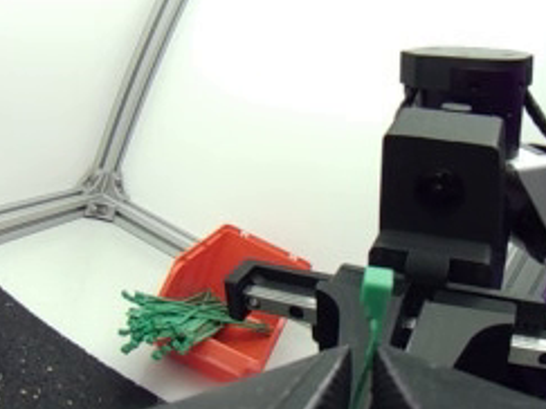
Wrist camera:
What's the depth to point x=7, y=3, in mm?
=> Around 531 mm.
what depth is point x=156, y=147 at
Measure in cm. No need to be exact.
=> Around 89 cm.
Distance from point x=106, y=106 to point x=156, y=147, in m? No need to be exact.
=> Around 0.12 m.
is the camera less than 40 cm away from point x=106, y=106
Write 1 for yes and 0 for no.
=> 0
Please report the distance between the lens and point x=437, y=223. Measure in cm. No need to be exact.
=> Around 18 cm.
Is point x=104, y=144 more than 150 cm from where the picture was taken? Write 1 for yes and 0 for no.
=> 0
